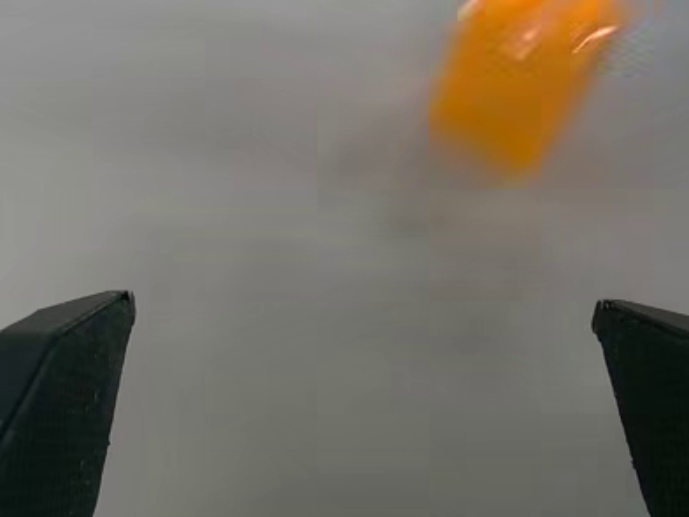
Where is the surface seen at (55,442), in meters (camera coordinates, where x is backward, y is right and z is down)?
(-0.069, -0.030, 0.019)

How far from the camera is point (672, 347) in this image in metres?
0.08

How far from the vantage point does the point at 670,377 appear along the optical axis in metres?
0.08

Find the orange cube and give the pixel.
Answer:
(530, 53)

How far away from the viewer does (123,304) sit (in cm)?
9.7

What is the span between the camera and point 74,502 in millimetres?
74

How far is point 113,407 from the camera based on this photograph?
0.09 meters

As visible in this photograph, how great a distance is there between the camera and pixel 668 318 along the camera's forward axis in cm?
9.2

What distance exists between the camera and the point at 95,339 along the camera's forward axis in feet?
0.27

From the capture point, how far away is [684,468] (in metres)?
0.08
